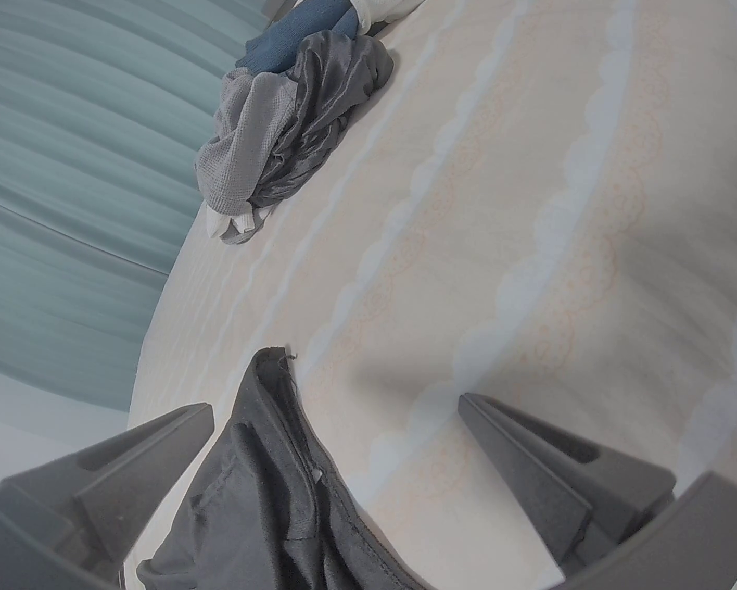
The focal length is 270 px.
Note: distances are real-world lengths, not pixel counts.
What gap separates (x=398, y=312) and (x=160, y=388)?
0.636 metres

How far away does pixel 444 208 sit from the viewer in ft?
0.420

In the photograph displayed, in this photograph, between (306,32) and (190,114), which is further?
(190,114)

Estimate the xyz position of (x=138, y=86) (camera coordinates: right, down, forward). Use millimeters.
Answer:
(-1116, -1028, 797)

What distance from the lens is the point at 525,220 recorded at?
3.86 inches

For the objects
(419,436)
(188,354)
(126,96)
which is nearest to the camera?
(419,436)

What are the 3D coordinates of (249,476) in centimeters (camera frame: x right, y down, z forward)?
(-7.4, 12.3, 15.1)

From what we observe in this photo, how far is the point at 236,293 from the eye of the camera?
29.1cm

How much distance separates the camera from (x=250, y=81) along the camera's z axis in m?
0.229

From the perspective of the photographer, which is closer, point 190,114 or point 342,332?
point 342,332

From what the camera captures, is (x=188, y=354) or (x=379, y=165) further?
(x=188, y=354)

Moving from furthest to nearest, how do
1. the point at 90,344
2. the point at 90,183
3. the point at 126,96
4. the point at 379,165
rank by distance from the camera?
the point at 90,344
the point at 90,183
the point at 126,96
the point at 379,165

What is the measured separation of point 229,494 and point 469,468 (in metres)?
0.182

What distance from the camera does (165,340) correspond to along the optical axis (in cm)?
60.1

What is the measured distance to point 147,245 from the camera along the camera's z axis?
1.276 m

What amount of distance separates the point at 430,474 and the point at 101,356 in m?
2.501

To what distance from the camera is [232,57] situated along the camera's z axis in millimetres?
964

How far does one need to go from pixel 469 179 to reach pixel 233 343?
0.252 meters

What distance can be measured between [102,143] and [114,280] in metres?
0.862

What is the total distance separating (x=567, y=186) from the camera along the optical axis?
8.8 cm

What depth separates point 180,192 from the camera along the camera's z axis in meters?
1.226

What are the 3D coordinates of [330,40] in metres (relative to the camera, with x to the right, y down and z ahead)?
(-0.028, -0.249, 0.197)

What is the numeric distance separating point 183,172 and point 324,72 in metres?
1.452
